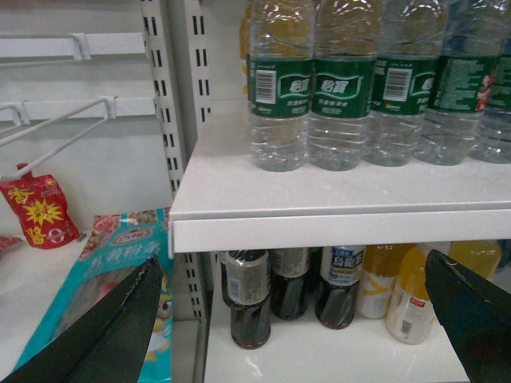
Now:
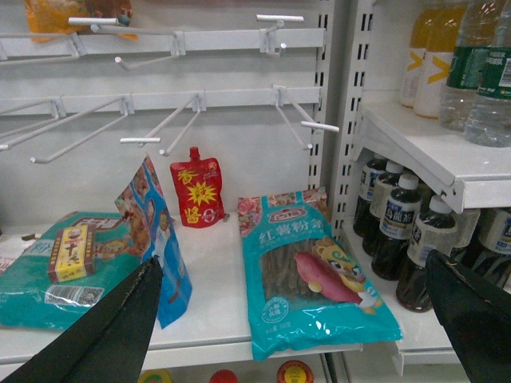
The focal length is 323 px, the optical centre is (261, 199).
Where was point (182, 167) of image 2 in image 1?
[12, 185]
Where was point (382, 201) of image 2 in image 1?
hidden
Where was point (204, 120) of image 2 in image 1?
[40, 133]
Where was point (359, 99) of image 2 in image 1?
[209, 109]
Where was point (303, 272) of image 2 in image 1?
hidden
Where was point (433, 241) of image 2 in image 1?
[235, 275]
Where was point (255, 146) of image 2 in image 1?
[103, 161]
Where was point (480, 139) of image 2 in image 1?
[258, 161]
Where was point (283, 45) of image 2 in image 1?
[99, 52]
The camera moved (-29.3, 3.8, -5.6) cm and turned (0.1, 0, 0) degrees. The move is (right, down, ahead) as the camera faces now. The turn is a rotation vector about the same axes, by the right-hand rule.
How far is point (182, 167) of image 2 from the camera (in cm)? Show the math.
Same point in image 1: (12, 185)
Lens distortion: small
Without the rotation = (12, 185) rotated by (-0.1, 0, 0) degrees = (12, 186)
Shift in x = 12 − 182 = -170 px
Pixels from centre = 12 − 261 = -249 px
Depth = (focal length × move right − pixels from centre × move ahead) / shift = (323 × (-29.3) − (-249) × (-5.6)) / (-170) = (-9463.9 − 1394.4) / (-170) = -10858.3 / (-170) = 63.9 cm
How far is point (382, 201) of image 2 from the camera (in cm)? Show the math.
Same point in image 1: hidden, so can't triangulate
Depth by eye ≈ 60.6 cm
